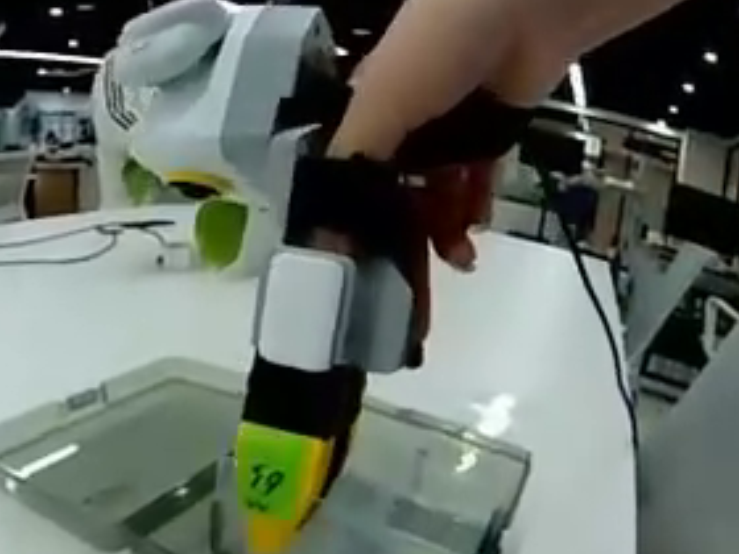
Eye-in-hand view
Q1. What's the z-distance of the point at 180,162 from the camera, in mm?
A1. Roughly 184 mm.

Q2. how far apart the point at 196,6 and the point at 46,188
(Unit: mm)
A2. Roughly 4001 mm.

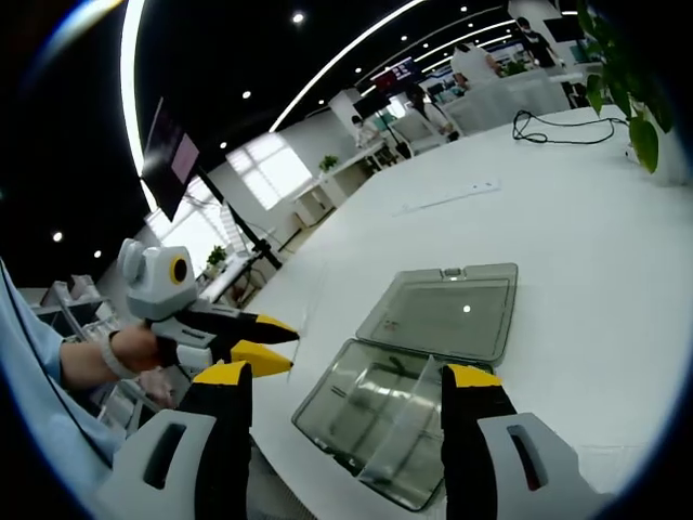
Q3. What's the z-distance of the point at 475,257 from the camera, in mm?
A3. Roughly 281 mm.

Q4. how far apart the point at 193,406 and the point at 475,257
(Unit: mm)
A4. Roughly 335 mm.

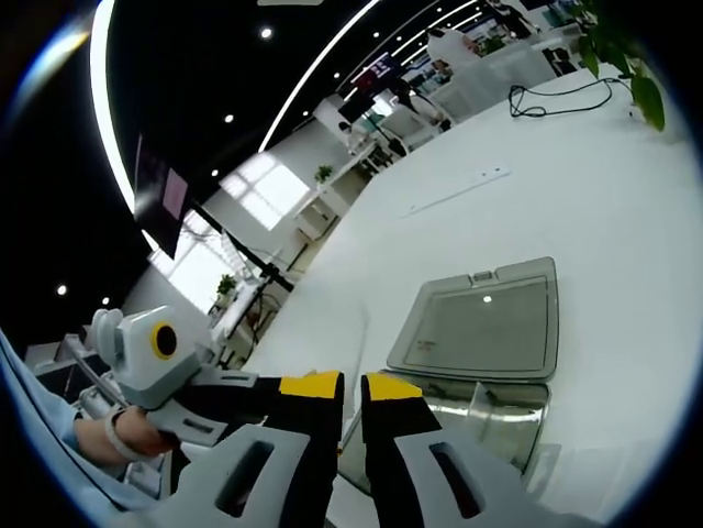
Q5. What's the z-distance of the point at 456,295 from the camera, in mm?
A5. Roughly 234 mm.

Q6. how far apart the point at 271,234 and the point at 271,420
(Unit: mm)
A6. Roughly 5146 mm.

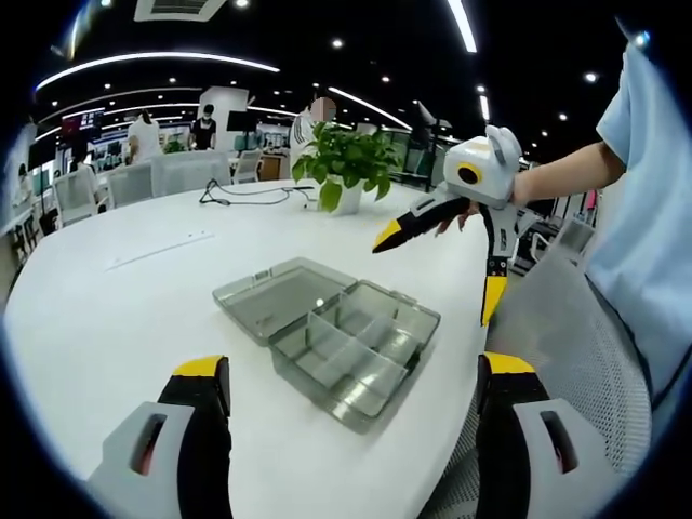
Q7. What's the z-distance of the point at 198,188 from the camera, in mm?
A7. Roughly 922 mm.

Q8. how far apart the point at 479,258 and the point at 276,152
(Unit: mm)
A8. Roughly 4074 mm.

